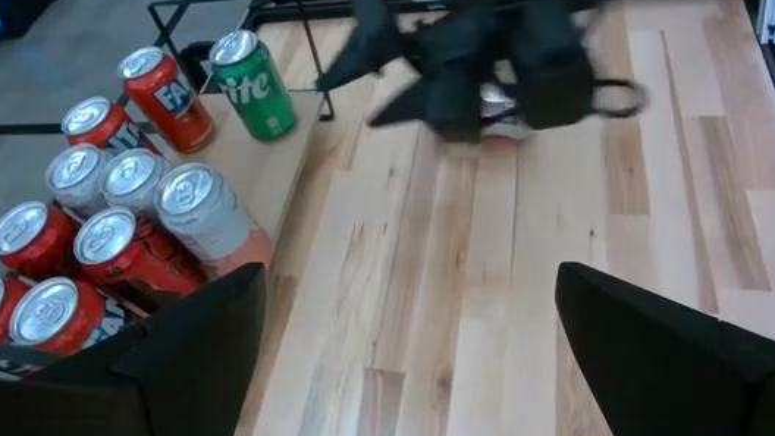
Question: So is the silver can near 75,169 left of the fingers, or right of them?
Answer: Pretty sure it's left.

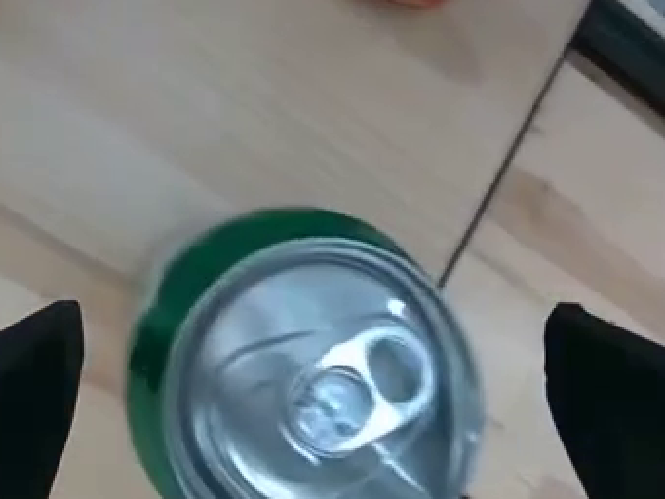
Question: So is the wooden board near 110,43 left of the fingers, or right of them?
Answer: Pretty sure it's left.

